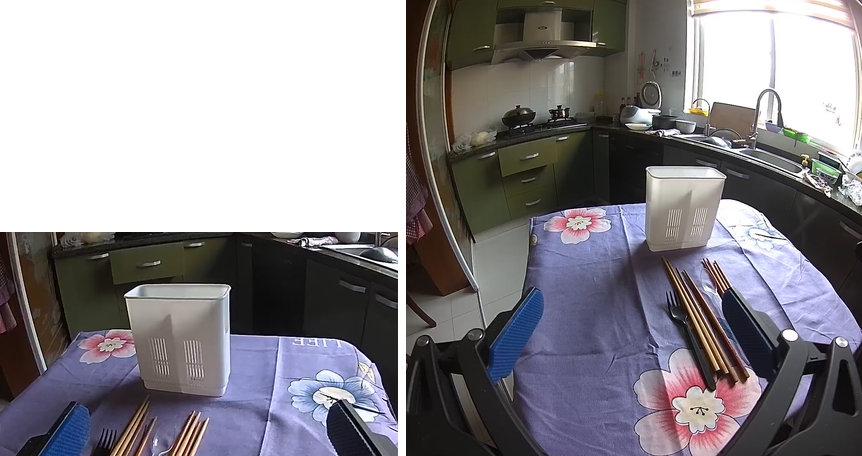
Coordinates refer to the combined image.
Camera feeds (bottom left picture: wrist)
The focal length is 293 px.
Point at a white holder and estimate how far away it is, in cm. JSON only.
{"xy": [181, 337], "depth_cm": 39.8}
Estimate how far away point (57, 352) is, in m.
1.699
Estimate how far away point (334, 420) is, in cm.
10.2
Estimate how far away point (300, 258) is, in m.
1.228
